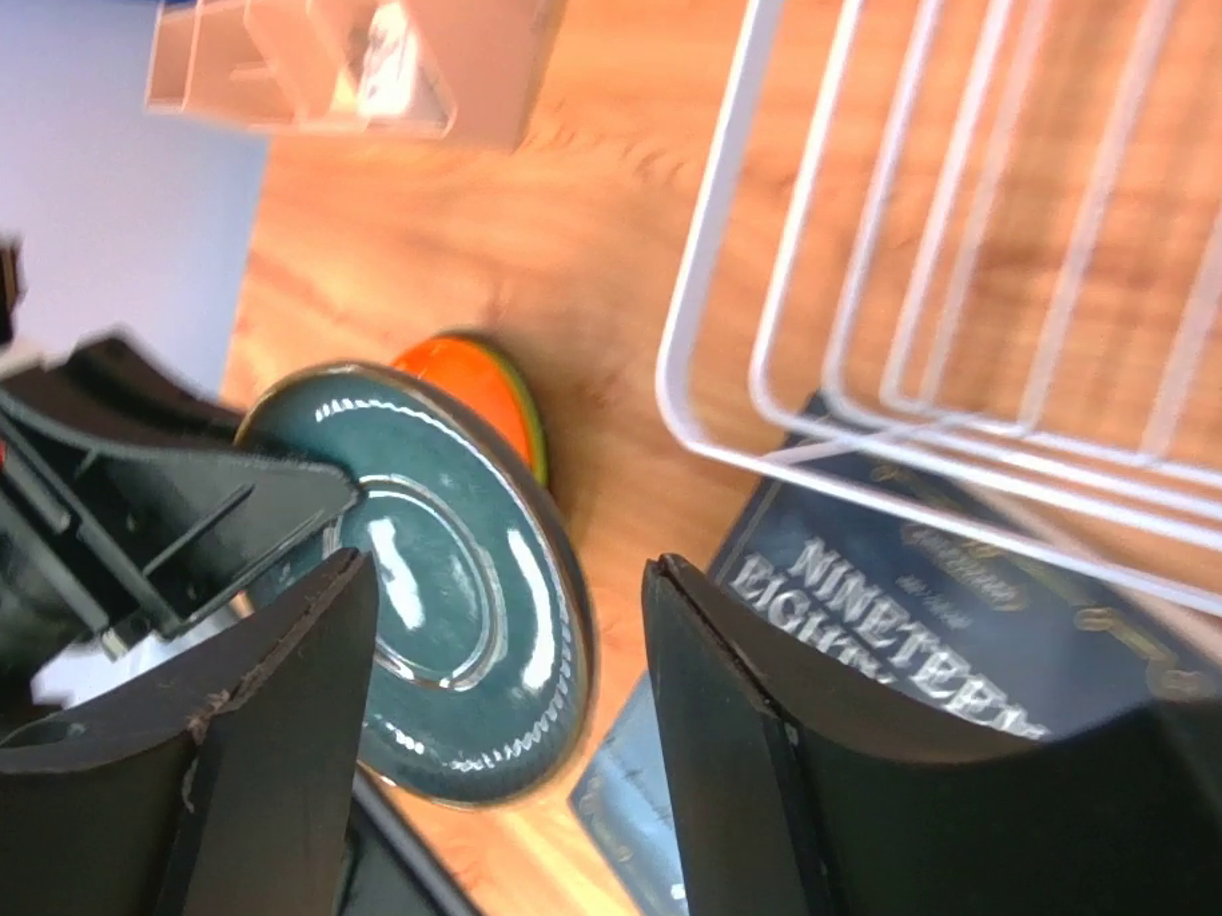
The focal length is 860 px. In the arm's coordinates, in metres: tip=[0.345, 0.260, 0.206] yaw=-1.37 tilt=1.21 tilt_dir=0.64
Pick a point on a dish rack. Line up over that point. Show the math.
Dish rack: pixel (1078, 321)
Where the gripper would land: (928, 571)
Gap right in the picture ≈ 0.041 m
Gap up in the picture ≈ 0.073 m
Picture right, in the arm's axes = (cos(yaw), sin(yaw)) = (cos(-1.37), sin(-1.37)) = (0.199, -0.980)
Picture up, in the arm's axes = (-sin(yaw), cos(yaw)) = (0.980, 0.199)
Move = gap right × picture right + gap up × picture up = 0.041 × (0.199, -0.980) + 0.073 × (0.980, 0.199) = (0.080, -0.026) m
Target = tip + move = (0.345, 0.260) + (0.080, -0.026) = (0.425, 0.234) m
Distance to move = √(0.080² + (-0.026)²) = 0.084 m
Lined up already (within 0.02 m)? 0.084 ≥ 0.02, so no
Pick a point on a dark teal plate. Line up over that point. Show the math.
Dark teal plate: pixel (484, 650)
Where the gripper would land: (928, 571)
Gap right in the picture ≈ -0.063 m
Gap up in the picture ≈ -0.021 m
Picture right, in the arm's axes = (cos(yaw), sin(yaw)) = (cos(-1.37), sin(-1.37)) = (0.199, -0.980)
Picture up, in the arm's axes = (-sin(yaw), cos(yaw)) = (0.980, 0.199)
Move = gap right × picture right + gap up × picture up = -0.063 × (0.199, -0.980) + (-0.021) × (0.980, 0.199) = (-0.033, 0.058) m
Target = tip + move = (0.345, 0.260) + (-0.033, 0.058) = (0.312, 0.318) m
Distance to move = √((-0.033)² + 0.058²) = 0.067 m
Lined up already (within 0.02 m)? 0.067 ≥ 0.02, so no
